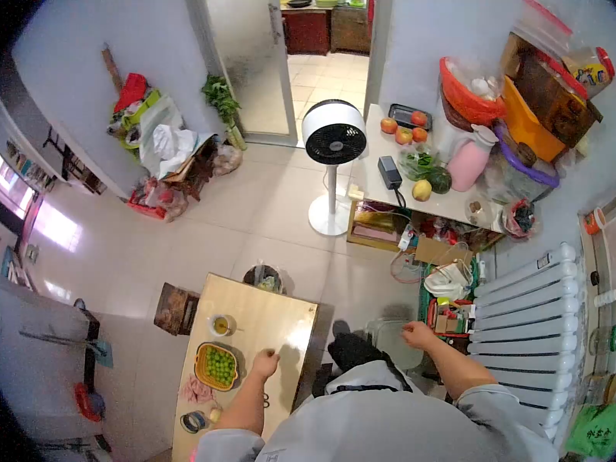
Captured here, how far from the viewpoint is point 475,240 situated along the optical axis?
102.6 centimetres

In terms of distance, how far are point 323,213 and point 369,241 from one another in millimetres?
344

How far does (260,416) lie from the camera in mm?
386

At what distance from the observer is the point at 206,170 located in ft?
5.653

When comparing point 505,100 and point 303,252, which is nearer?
point 505,100

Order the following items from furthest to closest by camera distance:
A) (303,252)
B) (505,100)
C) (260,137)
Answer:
(260,137)
(303,252)
(505,100)

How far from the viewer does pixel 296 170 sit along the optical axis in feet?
5.494

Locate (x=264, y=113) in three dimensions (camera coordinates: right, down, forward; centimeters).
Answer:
(-34.0, -87.4, 160.0)

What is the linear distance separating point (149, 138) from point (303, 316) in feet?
4.826

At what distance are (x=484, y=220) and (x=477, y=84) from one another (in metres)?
0.552

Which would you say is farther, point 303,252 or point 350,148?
point 303,252

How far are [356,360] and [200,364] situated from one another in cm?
71.6

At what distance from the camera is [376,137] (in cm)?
96.2

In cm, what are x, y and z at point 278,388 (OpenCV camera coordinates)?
(-12.3, 58.8, 75.0)

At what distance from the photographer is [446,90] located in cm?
67.8

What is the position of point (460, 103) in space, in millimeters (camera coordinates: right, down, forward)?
(530, -457, 623)

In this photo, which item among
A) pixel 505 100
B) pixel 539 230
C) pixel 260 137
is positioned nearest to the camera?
pixel 505 100

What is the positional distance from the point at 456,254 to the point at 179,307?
156.5cm

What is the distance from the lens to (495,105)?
555 mm

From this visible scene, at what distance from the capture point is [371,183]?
2.881 ft

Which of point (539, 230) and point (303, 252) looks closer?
point (539, 230)

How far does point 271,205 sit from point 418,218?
0.968 m

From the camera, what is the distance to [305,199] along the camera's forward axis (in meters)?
1.593
